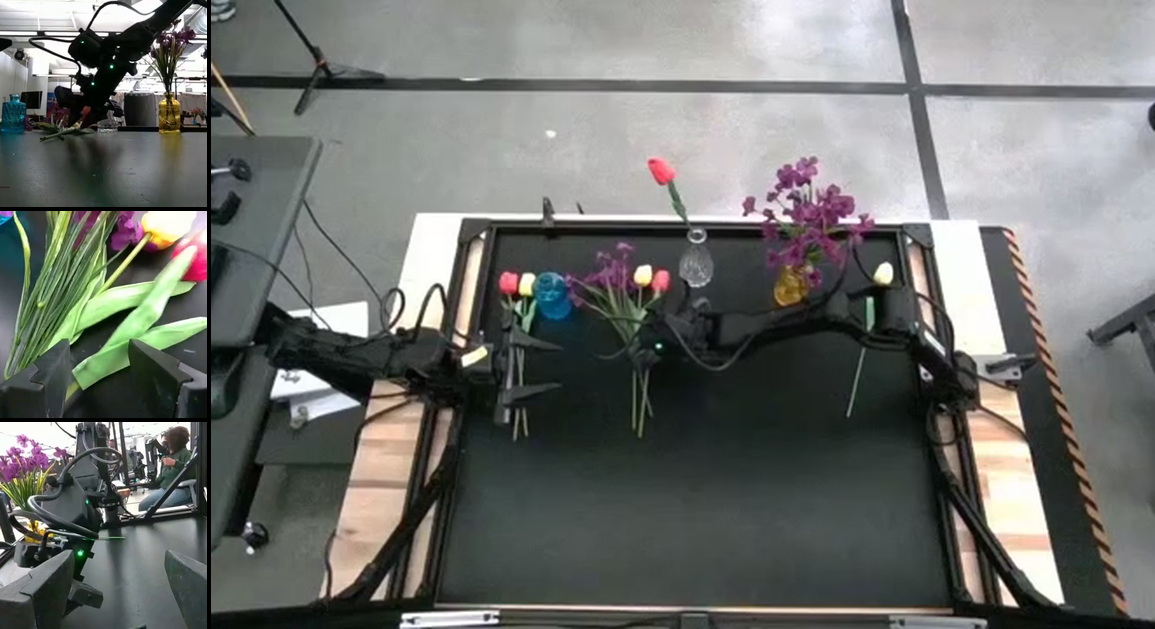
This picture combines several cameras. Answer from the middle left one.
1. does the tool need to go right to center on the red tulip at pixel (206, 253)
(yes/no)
yes
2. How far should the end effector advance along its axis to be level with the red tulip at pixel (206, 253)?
0.026 m
